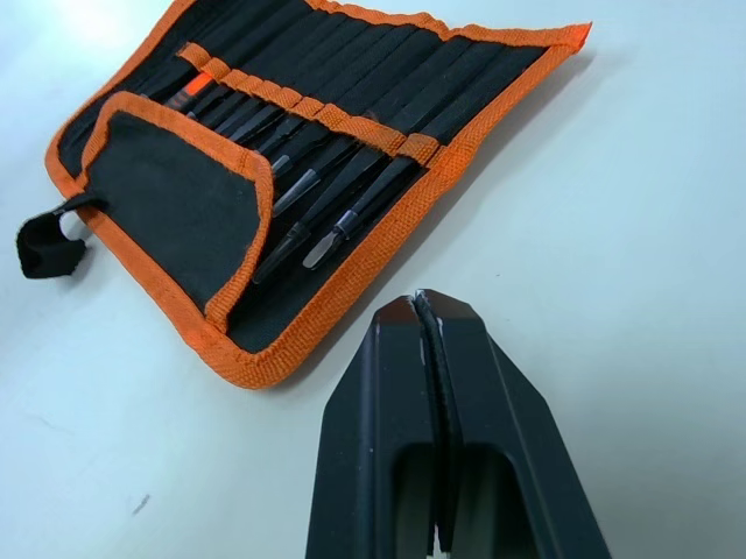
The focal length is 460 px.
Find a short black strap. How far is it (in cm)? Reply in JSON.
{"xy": [49, 245], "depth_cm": 17.9}
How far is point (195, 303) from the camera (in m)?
0.145
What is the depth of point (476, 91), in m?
0.151
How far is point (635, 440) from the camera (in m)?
0.094
